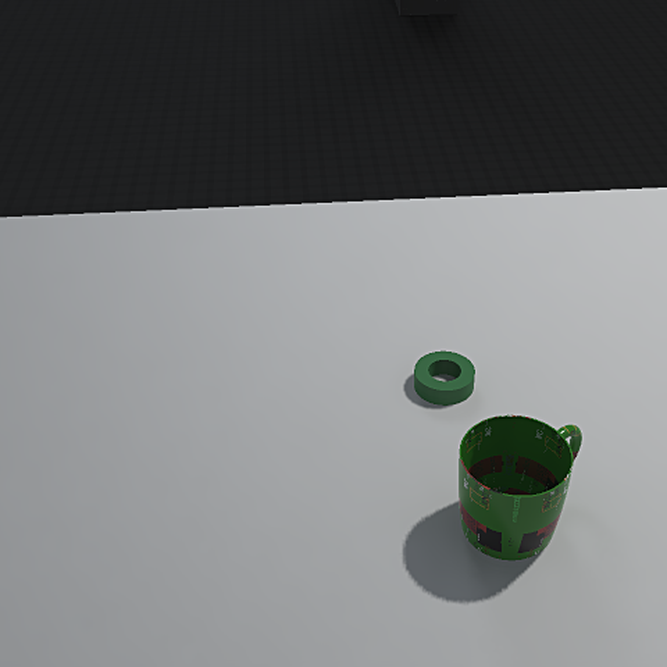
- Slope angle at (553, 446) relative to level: 89 degrees
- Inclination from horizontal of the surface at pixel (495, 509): 88 degrees
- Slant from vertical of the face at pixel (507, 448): 3 degrees
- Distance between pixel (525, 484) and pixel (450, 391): 126 mm
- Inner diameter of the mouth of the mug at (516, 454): 86 mm
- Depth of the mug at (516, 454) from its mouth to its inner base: 79 mm
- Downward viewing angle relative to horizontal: 38 degrees
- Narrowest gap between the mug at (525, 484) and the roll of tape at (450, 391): 109 mm
